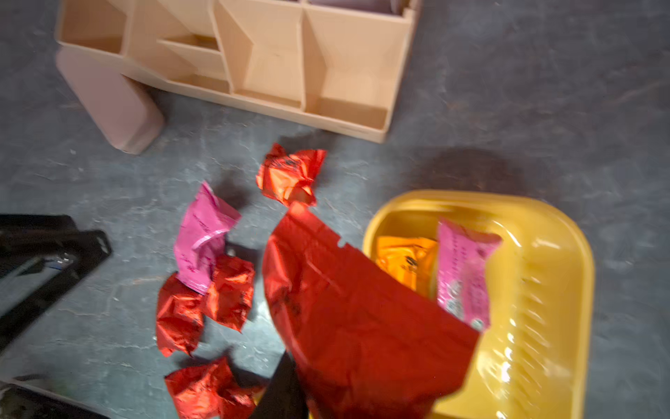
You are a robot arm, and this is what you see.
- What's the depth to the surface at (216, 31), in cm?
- Around 20.8 centimetres.
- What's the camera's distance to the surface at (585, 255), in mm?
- Around 168 millimetres.
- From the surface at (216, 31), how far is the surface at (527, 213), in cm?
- Around 30.0 centimetres.
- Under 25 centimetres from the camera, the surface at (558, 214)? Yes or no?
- Yes.
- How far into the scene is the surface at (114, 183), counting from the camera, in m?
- Around 0.332 metres.
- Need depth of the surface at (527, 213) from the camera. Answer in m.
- Around 0.188 metres.
